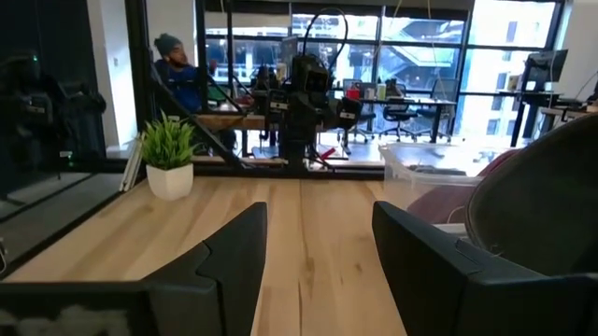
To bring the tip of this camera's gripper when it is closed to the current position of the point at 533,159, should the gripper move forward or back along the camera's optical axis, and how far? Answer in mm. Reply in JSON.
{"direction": "forward", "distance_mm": 133}

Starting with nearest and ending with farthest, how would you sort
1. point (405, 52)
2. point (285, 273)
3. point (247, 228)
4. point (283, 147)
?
point (247, 228) < point (285, 273) < point (283, 147) < point (405, 52)

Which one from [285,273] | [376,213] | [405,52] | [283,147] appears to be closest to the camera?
[376,213]

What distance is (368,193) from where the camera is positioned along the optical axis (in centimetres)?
69.8

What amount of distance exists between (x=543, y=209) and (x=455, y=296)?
0.731 ft

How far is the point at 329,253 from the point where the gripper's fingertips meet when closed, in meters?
0.364

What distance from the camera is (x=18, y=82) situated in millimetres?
640

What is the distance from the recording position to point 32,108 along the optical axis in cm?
65.4

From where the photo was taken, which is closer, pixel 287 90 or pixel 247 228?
pixel 247 228

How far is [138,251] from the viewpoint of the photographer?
43.7 centimetres

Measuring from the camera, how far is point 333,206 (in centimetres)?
62.1

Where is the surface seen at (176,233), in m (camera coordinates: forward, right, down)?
(0.491, -0.197, 0.105)

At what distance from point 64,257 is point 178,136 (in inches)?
10.73

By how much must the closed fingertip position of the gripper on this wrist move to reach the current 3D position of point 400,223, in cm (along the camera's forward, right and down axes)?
(-2.2, 1.9, -0.3)

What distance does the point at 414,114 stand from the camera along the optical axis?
443.8cm

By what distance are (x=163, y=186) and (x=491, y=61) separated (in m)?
4.994

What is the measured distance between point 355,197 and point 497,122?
4733 millimetres

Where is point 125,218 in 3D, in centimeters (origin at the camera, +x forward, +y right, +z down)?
(53.2, -30.3, 8.8)

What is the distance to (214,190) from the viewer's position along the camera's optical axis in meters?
0.673

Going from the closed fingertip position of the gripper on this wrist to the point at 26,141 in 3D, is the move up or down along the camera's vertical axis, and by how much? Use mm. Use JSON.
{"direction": "up", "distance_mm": 83}

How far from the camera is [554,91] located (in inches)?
148.13

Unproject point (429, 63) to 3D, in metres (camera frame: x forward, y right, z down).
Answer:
(4.343, 1.888, -1.523)

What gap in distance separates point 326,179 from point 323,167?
43mm

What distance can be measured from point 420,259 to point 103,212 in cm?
61.7

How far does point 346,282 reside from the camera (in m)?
0.392

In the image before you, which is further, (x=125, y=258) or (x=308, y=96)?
(x=308, y=96)

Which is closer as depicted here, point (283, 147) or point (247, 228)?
point (247, 228)
